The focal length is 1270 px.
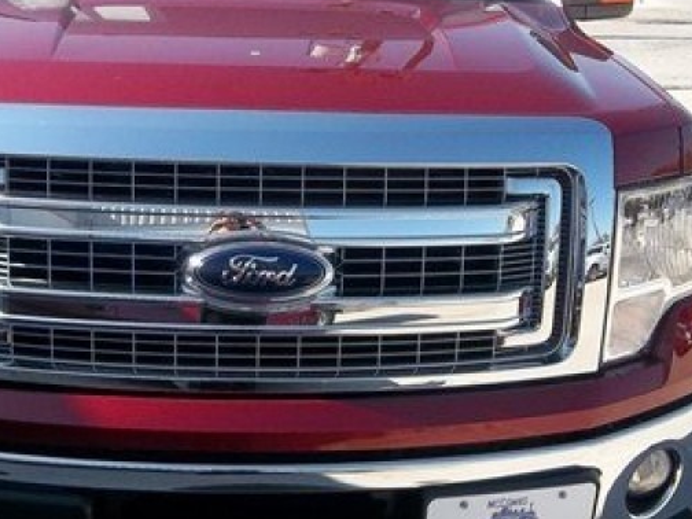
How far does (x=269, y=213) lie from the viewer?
217 centimetres

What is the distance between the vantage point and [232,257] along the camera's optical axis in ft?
7.15

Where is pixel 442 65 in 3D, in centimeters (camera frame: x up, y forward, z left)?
(38, 249, -19)

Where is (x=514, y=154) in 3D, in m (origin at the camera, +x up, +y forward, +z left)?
(0.19, 2.24, -0.30)

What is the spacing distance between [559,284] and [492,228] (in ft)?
0.61

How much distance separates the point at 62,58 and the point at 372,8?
93 centimetres

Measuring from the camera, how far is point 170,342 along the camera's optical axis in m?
2.24

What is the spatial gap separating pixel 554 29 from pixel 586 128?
846mm

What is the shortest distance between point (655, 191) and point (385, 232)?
58cm

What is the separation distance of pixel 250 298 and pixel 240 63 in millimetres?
474

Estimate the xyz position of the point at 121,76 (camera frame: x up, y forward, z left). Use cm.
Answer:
(33, 228, 41)

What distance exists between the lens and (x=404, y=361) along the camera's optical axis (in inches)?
91.1

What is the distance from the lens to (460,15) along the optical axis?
3036 millimetres

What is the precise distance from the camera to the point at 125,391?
2232 mm

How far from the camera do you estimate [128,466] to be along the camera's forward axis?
2.17 m

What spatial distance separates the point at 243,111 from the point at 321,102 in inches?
5.7

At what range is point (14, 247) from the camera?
2.20m

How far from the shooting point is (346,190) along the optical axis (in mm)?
2188
